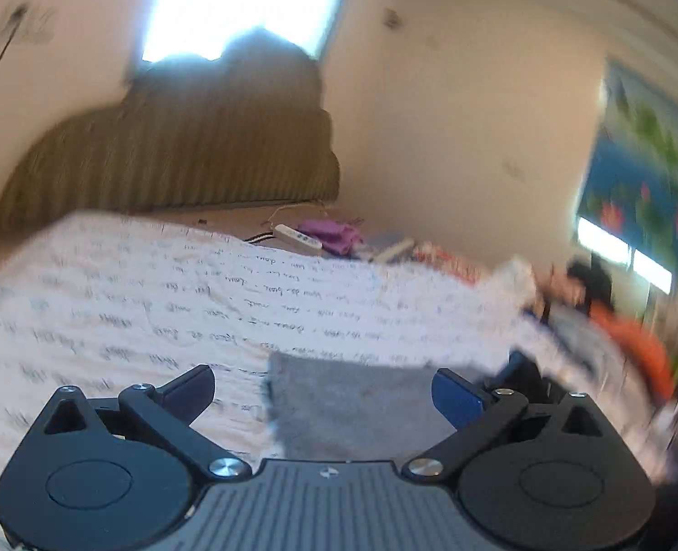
depth to point x=89, y=135 - 0.72 m.
depth to point x=403, y=388 - 0.49 m.
depth to point x=390, y=171 - 2.43 m.
depth to point x=337, y=184 - 2.47 m.
